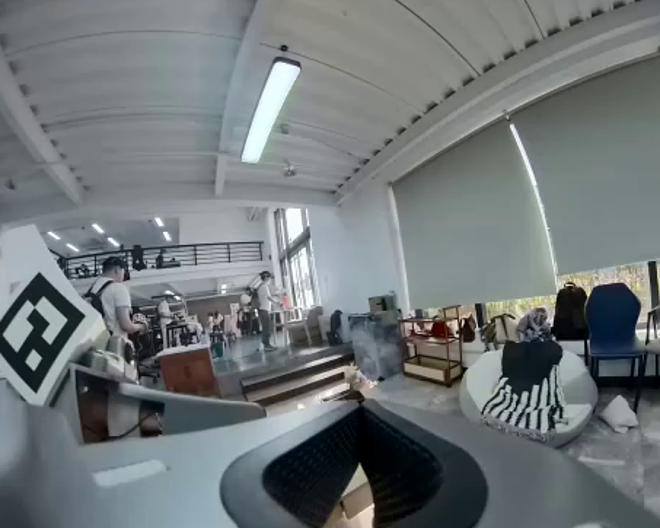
What's the depth of the surface at column 254, row 398 in this frame? (Unit: meters)
About 2.17 meters.
What's the depth of the surface at column 458, row 200 in this frame? (Unit: meters)
About 2.08 meters.
What's the depth of the surface at column 497, row 286 in this frame? (Unit: meters)
About 1.74 meters.
What's the depth of the surface at column 328, row 258 in this frame? (Unit: meters)
About 4.18 meters.
What's the depth of the surface at column 258, row 346 in this frame? (Unit: meters)
About 4.12 meters.
What's the depth of the surface at column 407, row 174 in this frame? (Unit: meters)
About 2.69 meters.
Distance, the surface at column 458, row 200 to the surface at column 407, row 174? (Unit: meters)
About 0.86 meters.
Any idea how far the surface at column 328, row 258 is from the surface at column 497, row 286? (Unit: meters)
About 2.95 meters.
